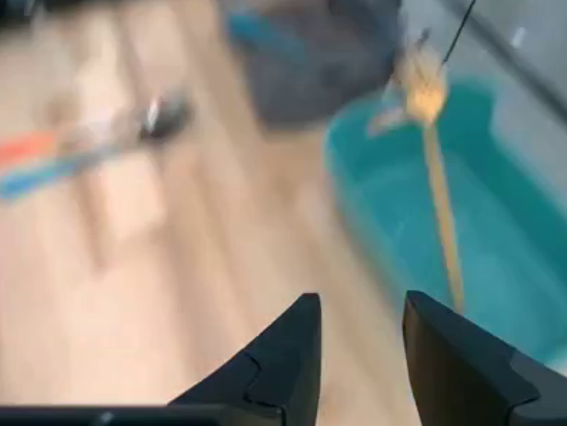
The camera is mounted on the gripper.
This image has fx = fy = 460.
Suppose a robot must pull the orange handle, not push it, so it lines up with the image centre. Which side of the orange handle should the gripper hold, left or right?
right
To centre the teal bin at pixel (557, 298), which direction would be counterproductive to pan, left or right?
left
